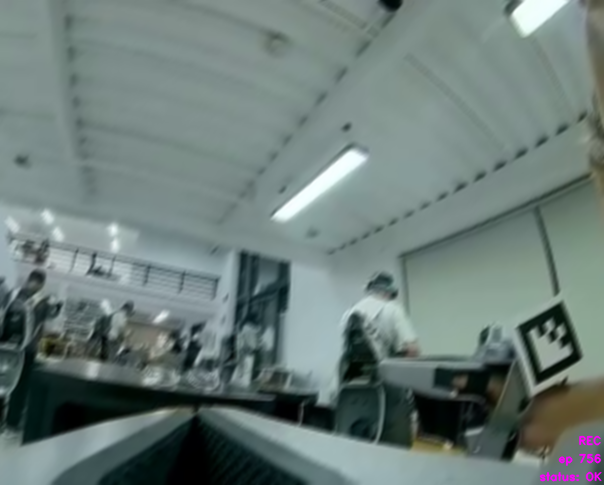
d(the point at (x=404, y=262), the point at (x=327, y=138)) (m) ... 2.11
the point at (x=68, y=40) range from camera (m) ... 1.14
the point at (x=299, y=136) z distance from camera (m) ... 2.27
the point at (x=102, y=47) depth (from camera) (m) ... 1.29
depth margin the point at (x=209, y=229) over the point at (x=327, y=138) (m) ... 1.21
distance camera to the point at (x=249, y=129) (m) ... 2.23
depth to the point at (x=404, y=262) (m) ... 3.77
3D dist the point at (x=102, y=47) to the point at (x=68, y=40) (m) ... 0.25
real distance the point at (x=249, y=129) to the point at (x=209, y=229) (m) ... 1.77
